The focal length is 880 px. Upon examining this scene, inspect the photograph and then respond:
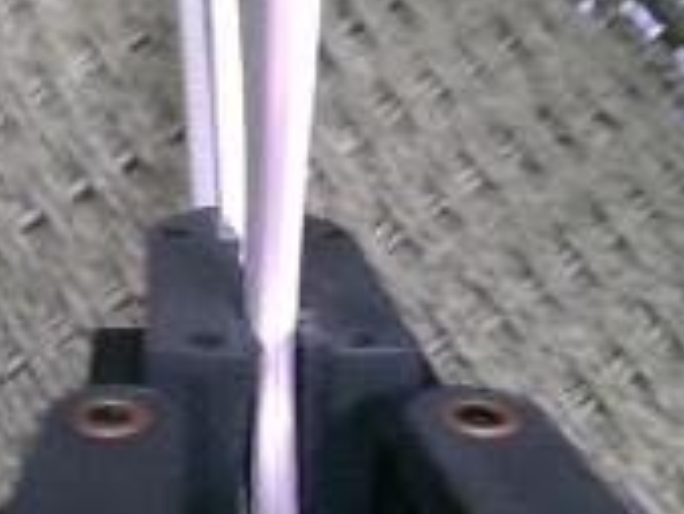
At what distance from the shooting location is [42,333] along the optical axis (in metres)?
0.17

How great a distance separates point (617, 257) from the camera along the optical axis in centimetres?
20.6

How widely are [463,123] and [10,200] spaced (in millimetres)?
102

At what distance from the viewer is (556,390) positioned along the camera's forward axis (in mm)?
193

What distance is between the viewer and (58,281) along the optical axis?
17.5 centimetres

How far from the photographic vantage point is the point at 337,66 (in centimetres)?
20.4

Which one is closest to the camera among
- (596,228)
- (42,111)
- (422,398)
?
(422,398)

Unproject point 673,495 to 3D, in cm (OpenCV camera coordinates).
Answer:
(6.6, 4.9, 19.2)

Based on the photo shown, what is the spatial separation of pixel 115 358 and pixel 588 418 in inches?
5.03

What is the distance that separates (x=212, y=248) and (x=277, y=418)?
0.090 feet

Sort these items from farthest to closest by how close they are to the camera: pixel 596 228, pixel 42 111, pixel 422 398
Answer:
pixel 596 228, pixel 42 111, pixel 422 398

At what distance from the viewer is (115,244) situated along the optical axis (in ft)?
0.59

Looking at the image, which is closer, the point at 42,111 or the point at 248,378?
the point at 248,378

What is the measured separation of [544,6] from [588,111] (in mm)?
28

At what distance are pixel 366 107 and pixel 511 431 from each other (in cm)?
13.5

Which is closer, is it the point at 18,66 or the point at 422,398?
the point at 422,398

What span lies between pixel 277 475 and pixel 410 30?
0.479 feet

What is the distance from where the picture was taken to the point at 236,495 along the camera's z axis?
84mm

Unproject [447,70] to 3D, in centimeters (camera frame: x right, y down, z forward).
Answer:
(2.3, -4.2, 21.0)

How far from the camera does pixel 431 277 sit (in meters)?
0.19

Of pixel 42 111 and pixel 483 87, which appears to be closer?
pixel 42 111

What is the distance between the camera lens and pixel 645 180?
0.698 feet

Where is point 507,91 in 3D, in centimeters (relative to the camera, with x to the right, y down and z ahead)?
(3.6, -3.8, 21.2)
